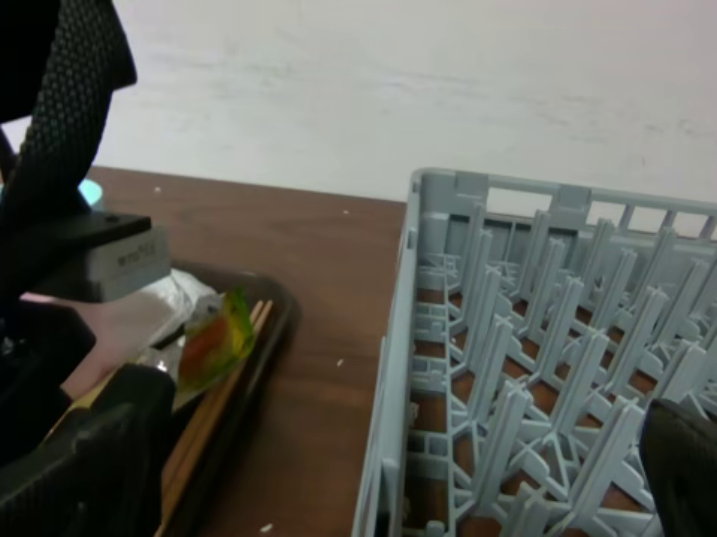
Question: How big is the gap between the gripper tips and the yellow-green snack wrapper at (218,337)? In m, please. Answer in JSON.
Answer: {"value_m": 0.231}

